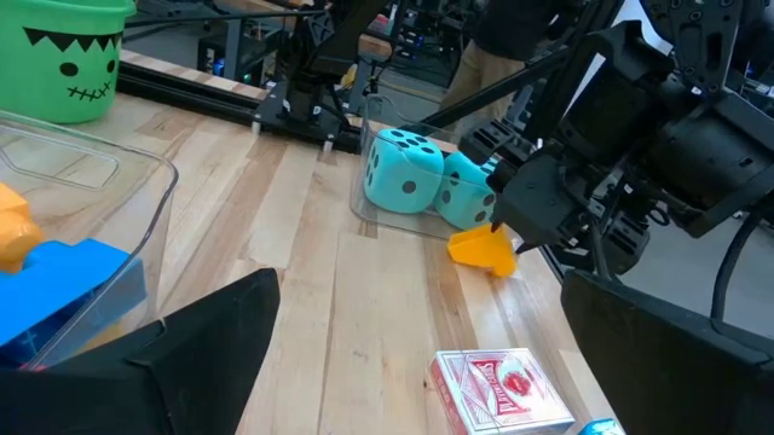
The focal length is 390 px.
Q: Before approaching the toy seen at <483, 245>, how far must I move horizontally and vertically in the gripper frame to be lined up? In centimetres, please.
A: 9.2 centimetres right; 11.8 centimetres down
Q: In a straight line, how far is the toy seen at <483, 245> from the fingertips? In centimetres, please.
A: around 33.6 centimetres
